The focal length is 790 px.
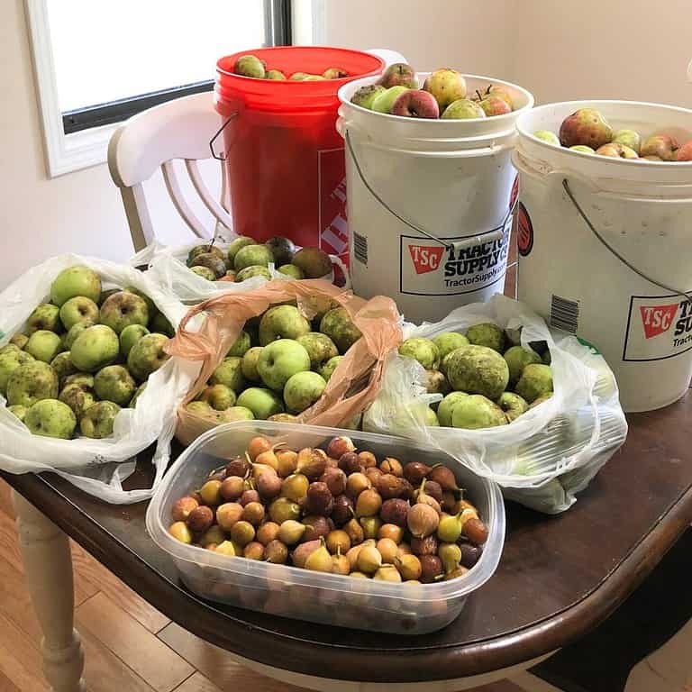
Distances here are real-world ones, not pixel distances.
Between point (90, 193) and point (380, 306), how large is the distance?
1.37m

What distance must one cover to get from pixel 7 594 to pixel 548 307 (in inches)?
50.5

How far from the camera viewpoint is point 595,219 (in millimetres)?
891

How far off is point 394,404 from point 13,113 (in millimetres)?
1460

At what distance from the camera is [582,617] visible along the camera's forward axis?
2.32ft

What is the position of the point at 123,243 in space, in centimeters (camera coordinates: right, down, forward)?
(-63, -29, 226)

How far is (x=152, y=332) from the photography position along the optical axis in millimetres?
1056

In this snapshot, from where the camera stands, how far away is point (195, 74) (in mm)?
2486

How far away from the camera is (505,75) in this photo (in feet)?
10.7

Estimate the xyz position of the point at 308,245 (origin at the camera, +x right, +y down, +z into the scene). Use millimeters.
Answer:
(-65, -174, 1366)

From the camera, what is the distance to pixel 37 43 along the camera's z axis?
1852 millimetres

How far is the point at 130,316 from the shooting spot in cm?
103

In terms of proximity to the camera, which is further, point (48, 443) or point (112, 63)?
point (112, 63)

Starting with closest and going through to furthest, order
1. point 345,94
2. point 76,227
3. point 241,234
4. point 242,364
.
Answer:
point 242,364, point 345,94, point 241,234, point 76,227

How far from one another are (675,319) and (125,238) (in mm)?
1690

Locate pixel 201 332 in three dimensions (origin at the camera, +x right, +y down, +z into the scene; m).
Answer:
(-0.18, -0.02, 0.97)

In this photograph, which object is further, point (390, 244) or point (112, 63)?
point (112, 63)

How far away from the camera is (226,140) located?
1343mm

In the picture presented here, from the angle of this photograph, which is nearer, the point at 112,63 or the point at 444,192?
the point at 444,192

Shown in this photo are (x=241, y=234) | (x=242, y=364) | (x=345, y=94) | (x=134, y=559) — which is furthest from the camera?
(x=241, y=234)

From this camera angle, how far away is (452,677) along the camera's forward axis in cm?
68

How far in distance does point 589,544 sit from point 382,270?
1.59 ft

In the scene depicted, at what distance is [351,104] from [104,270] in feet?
1.36
